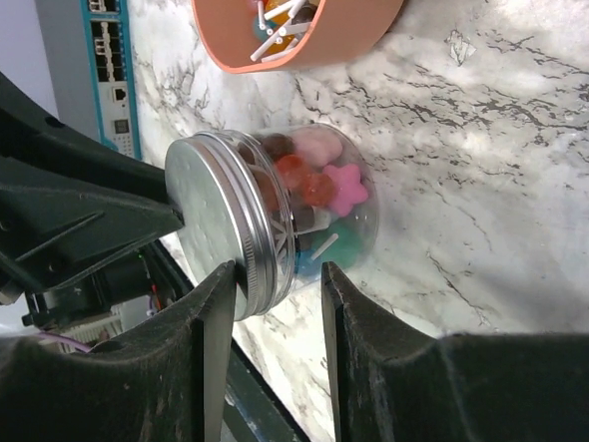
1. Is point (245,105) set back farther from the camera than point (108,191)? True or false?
true
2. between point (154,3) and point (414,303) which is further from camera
point (154,3)
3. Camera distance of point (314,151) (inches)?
6.7 in
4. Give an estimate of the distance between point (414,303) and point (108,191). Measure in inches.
5.9 in
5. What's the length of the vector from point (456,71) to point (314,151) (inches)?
2.5 in
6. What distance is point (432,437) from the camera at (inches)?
1.4 in
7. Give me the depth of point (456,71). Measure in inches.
5.3 in
